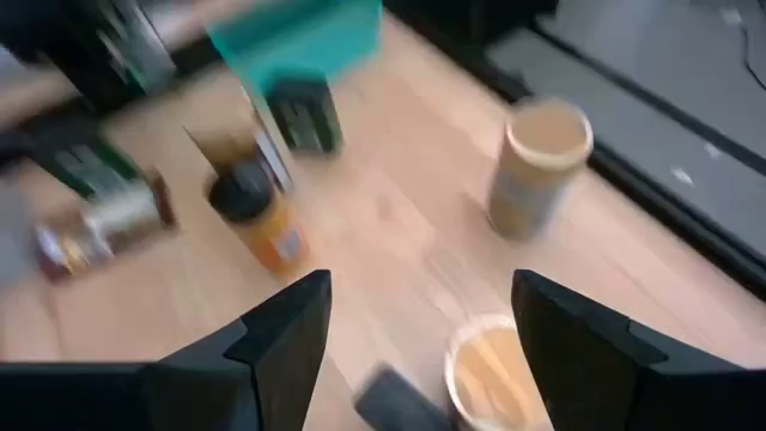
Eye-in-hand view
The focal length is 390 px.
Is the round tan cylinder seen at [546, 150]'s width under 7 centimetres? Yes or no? yes
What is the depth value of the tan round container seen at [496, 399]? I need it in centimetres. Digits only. 18.5
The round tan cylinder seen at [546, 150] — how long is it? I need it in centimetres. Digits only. 11.7
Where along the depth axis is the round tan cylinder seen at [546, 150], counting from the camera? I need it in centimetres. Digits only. 25.9
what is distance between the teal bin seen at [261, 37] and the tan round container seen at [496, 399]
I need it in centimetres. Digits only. 49.2
